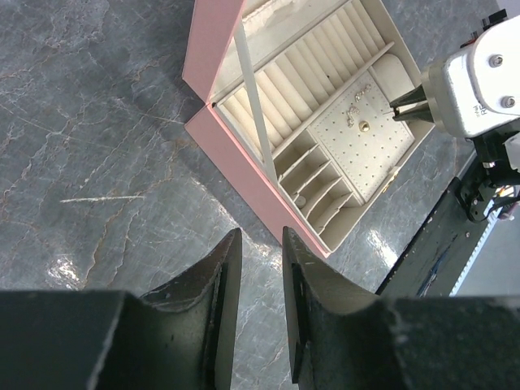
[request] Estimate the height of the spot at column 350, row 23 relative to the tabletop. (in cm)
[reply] 7
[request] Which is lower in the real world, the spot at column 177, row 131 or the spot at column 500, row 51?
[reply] spot at column 177, row 131
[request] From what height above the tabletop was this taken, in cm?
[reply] 32
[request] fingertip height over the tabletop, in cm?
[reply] 18
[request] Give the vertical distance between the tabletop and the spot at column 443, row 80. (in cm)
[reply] 22
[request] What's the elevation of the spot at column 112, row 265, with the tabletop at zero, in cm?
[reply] 0
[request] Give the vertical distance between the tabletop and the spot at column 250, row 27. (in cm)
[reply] 12
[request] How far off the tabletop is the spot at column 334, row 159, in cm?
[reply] 8
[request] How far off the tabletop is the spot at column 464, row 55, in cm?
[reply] 23
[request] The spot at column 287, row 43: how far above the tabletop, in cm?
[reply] 8
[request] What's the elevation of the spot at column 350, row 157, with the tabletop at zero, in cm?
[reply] 8
